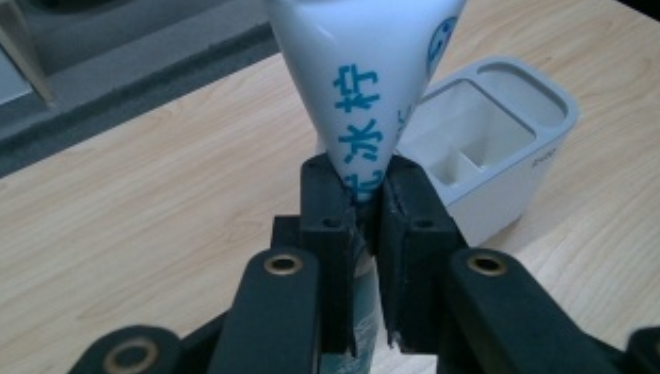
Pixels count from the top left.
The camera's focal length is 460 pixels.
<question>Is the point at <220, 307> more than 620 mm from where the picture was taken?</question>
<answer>No</answer>
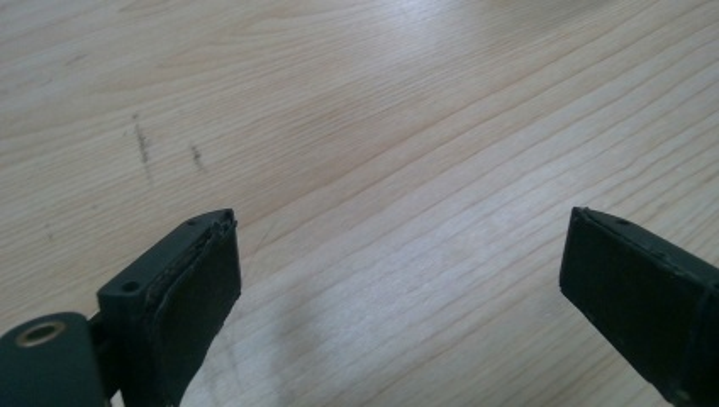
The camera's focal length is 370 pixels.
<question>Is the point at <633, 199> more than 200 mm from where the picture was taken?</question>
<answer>No</answer>
